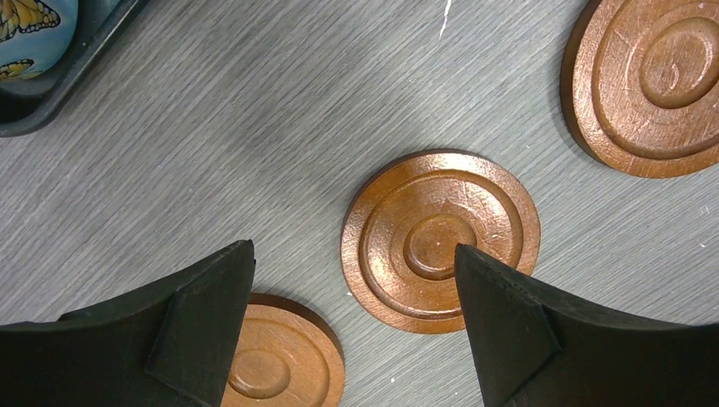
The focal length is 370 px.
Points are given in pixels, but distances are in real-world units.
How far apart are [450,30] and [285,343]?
19.5 centimetres

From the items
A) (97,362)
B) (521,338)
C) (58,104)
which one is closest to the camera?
(97,362)

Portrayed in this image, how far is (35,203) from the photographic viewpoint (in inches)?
7.73

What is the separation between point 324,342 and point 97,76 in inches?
7.26

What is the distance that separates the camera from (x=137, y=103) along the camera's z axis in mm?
180

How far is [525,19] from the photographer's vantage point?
6.73 inches

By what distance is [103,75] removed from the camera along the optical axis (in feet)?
0.57

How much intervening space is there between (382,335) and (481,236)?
0.290ft

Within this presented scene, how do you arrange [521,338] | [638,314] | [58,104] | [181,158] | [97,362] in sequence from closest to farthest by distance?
[97,362], [521,338], [58,104], [181,158], [638,314]

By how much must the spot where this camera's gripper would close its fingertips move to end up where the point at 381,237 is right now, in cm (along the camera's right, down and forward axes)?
(1.5, -0.1, 4.9)

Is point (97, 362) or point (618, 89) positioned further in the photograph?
point (618, 89)

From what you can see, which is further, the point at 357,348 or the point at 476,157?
the point at 357,348

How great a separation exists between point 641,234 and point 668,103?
0.07 m

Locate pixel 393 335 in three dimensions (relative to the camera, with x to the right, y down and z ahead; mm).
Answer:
(22, 82, 231)

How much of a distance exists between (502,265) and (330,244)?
0.373ft

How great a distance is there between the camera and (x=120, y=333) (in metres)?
0.07

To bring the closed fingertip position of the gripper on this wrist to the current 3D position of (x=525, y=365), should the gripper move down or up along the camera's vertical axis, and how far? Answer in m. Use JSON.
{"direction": "down", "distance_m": 0.020}

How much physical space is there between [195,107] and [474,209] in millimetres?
152

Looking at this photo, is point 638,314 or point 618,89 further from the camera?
point 638,314

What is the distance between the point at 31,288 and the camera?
0.702 feet

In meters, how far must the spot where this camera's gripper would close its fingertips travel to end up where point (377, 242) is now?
0.05

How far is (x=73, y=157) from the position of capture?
18.8 centimetres

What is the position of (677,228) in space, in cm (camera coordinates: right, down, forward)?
(18.4, 1.3, 21.0)

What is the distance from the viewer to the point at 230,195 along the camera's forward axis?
19.7 centimetres

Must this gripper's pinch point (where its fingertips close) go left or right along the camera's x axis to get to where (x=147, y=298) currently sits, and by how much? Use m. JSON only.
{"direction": "left", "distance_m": 0.048}

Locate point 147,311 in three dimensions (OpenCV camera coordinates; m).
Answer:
(-0.045, 0.022, 0.077)

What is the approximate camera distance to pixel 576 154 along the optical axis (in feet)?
0.64
